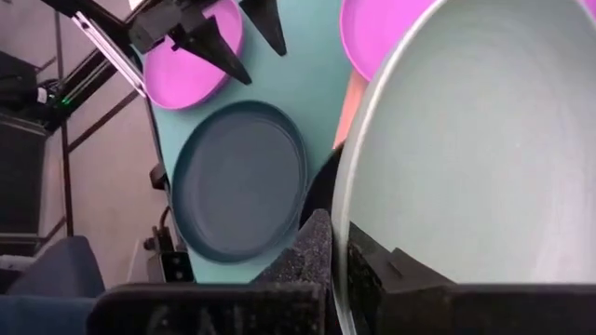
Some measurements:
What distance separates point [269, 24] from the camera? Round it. Depth: 33 cm.
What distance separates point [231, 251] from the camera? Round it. Depth: 36 cm.
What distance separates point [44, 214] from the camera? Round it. Depth: 207 cm.
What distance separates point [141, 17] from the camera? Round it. Depth: 24 cm.
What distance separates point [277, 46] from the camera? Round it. Depth: 34 cm.
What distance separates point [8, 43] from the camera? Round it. Depth: 295 cm.
